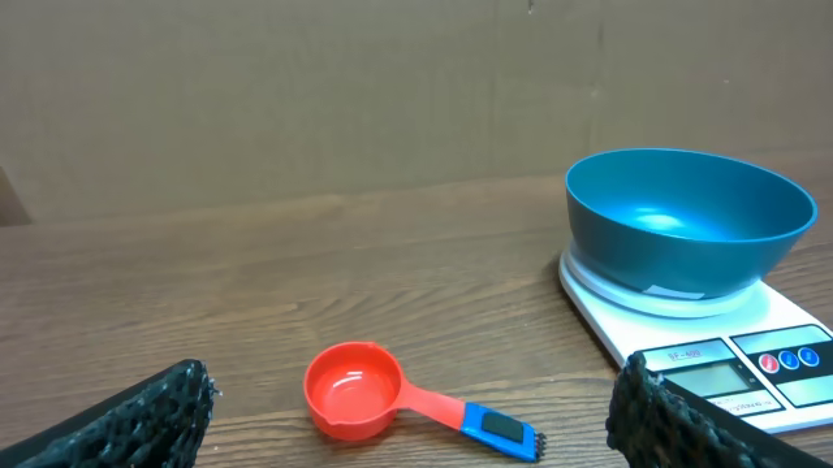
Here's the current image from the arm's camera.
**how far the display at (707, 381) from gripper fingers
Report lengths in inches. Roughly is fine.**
10 in

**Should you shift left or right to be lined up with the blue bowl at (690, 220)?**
right

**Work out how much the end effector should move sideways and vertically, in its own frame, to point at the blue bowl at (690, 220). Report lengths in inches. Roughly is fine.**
10 in to the right / 3 in down

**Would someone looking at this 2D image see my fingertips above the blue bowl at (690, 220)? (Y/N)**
N

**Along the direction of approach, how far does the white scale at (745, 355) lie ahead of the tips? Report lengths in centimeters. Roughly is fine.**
15 cm

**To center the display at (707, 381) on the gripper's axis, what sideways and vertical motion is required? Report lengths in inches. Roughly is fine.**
7 in to the right / 5 in down

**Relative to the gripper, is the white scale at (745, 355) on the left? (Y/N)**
N

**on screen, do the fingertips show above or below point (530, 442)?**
above

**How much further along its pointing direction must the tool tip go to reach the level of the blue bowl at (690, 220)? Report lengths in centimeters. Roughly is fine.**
28 cm

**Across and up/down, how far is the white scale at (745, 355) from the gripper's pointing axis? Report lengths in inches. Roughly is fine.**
9 in to the right / 5 in down

